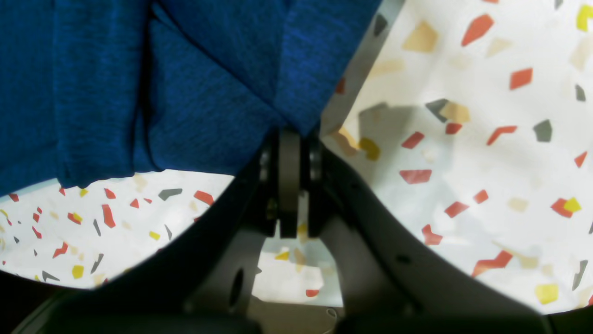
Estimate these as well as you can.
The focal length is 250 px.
* **range to the t-shirt seen at (x=185, y=84):** 11.9 cm.
* **range to the table seen at (x=463, y=162):** 11.7 cm.
* **range to the spot at (x=493, y=45):** 9.8 cm.
* **range to the spot at (x=211, y=168):** 13.3 cm.
